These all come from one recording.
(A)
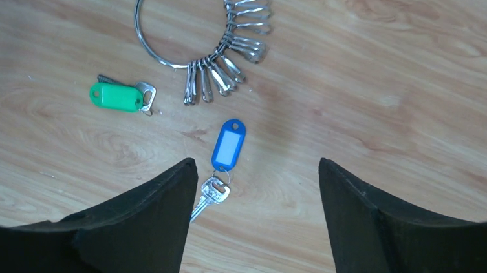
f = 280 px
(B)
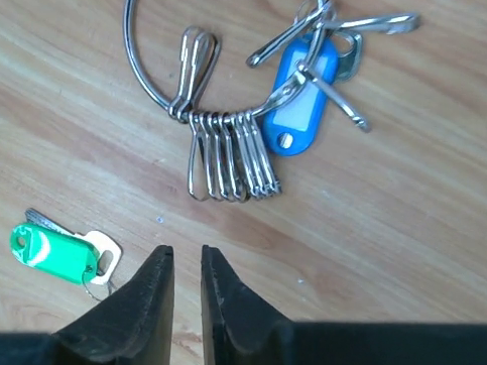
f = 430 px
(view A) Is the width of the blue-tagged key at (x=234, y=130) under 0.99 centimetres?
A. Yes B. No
B.
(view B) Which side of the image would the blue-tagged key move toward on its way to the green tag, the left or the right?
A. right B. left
B.
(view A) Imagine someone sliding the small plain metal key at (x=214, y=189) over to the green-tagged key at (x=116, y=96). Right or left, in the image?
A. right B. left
B.
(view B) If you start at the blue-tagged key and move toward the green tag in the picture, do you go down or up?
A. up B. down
B.
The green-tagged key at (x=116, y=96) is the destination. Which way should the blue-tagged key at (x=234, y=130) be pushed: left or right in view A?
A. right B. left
B.
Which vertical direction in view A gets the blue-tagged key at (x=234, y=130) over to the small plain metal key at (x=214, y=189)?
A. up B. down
B.
